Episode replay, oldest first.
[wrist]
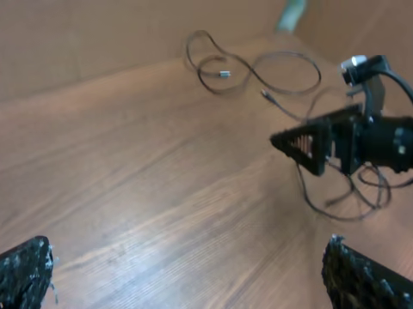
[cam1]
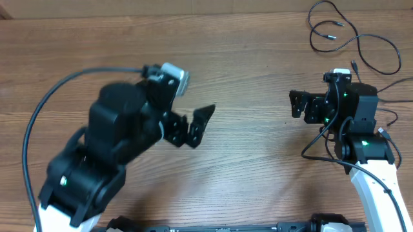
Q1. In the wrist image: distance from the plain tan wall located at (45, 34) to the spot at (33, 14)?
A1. 4 centimetres

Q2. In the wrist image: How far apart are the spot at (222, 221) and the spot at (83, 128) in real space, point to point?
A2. 34 centimetres

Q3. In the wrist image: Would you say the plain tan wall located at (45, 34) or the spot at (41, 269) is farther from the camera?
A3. the plain tan wall located at (45, 34)

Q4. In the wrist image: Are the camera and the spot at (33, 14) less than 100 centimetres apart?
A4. yes

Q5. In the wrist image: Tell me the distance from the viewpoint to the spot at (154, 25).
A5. 66 centimetres

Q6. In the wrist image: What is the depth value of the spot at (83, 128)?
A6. 56 centimetres

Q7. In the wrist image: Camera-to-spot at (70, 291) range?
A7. 40 centimetres

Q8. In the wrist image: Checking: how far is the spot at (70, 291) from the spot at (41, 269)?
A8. 38 centimetres

